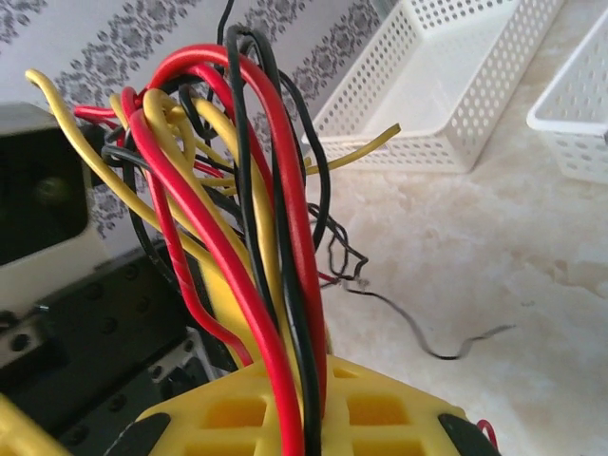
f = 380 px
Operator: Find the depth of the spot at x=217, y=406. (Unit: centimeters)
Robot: 6.9
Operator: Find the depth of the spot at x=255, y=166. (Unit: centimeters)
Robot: 7.0
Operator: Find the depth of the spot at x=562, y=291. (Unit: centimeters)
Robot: 29.1
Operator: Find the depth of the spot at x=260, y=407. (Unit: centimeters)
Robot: 7.1
